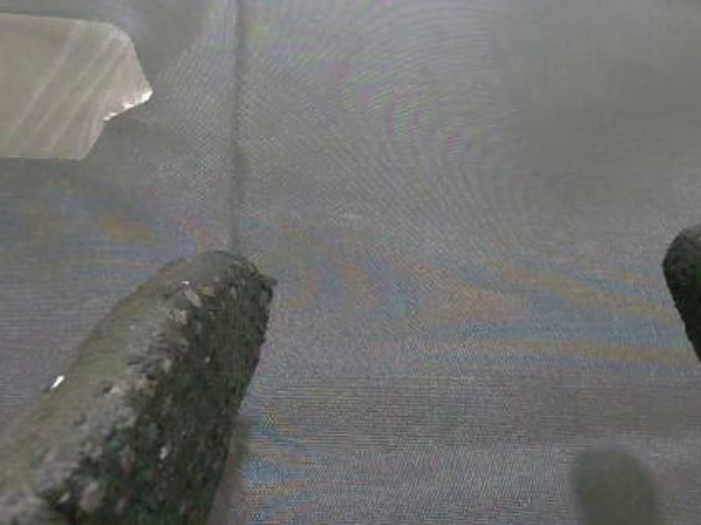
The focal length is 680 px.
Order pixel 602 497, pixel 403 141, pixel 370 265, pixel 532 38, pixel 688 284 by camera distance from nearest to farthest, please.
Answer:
pixel 688 284 → pixel 602 497 → pixel 370 265 → pixel 403 141 → pixel 532 38

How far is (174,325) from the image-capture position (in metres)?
0.077

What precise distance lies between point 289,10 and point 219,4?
2.4 cm

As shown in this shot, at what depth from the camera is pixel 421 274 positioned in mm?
180

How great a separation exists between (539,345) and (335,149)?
0.275 ft

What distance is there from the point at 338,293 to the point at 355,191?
0.036 meters

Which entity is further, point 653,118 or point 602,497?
point 653,118

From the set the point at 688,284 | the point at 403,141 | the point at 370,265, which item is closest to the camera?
the point at 688,284

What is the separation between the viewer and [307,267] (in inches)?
7.03

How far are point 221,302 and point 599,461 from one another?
0.107 m

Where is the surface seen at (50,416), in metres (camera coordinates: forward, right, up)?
(0.066, -0.027, -0.014)

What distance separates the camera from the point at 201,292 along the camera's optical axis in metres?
0.084

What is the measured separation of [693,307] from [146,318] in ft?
0.228

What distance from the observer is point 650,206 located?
0.202 metres

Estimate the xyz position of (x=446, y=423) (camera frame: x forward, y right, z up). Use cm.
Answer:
(15.6, 2.2, -3.6)

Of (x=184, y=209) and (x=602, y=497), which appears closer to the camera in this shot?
(x=602, y=497)

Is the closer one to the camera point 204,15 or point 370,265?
point 370,265

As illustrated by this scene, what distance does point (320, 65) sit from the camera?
0.749ft

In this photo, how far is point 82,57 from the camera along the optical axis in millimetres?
217

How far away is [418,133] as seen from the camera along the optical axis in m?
0.212

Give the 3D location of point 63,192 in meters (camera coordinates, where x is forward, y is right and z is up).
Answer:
(0.185, -0.074, 0.019)

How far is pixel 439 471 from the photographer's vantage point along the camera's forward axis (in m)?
0.149

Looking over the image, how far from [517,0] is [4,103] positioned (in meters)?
0.190
